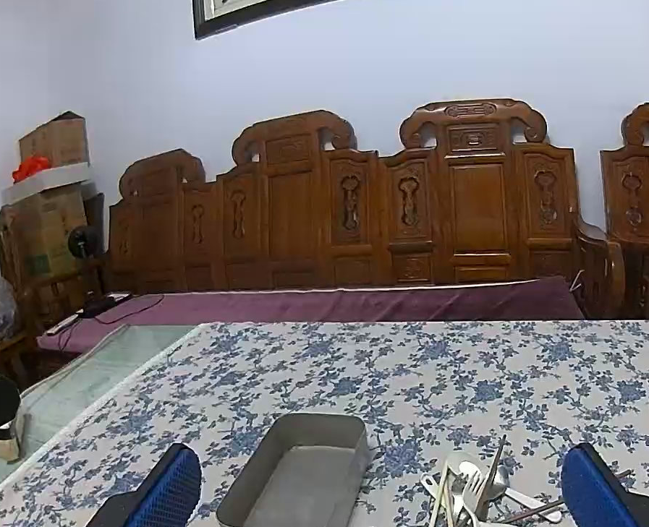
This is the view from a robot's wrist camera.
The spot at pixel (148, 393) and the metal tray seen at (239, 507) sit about 17.2 in from each other.
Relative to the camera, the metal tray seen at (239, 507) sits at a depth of 17.2 in.
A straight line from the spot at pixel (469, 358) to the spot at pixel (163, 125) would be 71.6 in long.
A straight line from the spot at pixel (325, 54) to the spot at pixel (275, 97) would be 10.7 in long.
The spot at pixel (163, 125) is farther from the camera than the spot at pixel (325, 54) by 13.5 in.
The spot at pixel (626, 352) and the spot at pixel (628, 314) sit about 13.9 in from each other.
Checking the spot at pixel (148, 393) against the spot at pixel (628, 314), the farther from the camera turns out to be the spot at pixel (628, 314).
